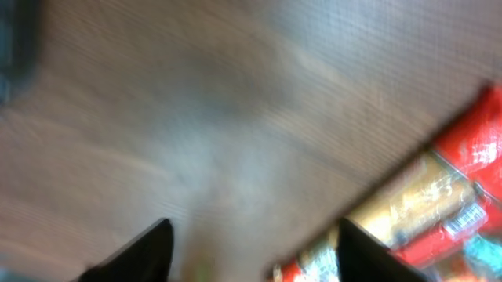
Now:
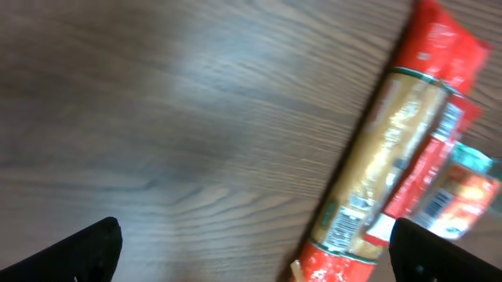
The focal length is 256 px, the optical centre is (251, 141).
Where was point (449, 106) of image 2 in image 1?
[473, 205]
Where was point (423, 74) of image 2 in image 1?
[455, 169]
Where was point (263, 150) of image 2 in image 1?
[277, 182]
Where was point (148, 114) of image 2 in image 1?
[189, 133]
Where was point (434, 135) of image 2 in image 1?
[444, 225]
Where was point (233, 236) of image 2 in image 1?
[236, 234]
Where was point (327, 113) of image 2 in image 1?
[346, 168]
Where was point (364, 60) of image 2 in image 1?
[400, 132]
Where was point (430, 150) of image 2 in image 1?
[434, 237]
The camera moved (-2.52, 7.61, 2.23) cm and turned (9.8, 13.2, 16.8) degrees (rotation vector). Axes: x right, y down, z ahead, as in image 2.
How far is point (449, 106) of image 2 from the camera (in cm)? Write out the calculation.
Same point in image 1: (473, 205)
Lens distortion: small
Without the rotation = (473, 205) rotated by (-9.8, -13.2, -16.8) degrees = (404, 187)
Disparity in y = 187 - 106 = 81 px
Pixels from centre = 187 - 141 = 46 px
Depth = (focal length × move down - pixels from centre × move ahead) / disparity = (256 × 7.61 - 46 × 2.23) / 81 = (1948.16 - 102.58) / 81 = 1845.58 / 81 = 22.8 cm
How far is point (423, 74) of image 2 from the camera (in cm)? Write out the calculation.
Same point in image 1: (455, 169)
Lens distortion: small
Without the rotation = (455, 169) rotated by (-9.8, -13.2, -16.8) degrees = (380, 161)
Disparity in y = 161 - 74 = 87 px
Pixels from centre = 161 - 141 = 20 px
Depth = (focal length × move down - pixels from centre × move ahead) / disparity = (256 × 7.61 - 20 × 2.23) / 87 = (1948.16 - 44.6) / 87 = 1903.56 / 87 = 21.9 cm
